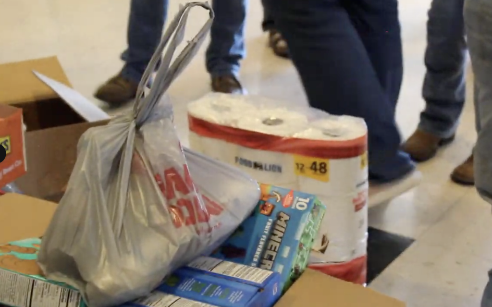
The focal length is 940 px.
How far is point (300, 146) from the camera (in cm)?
150.8
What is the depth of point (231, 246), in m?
1.319
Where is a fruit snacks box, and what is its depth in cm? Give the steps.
Location: (276, 233)
Edge pixels: (241, 263), (318, 199)
Size in pixels = √((318 − 241)² + (263 − 199)²) = 100 px
True size ≈ 14.0 cm
Depth = focal length × true size / size in pixels = 940 × 14.0 / 100 = 131.6 cm
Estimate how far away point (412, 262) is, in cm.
166.7
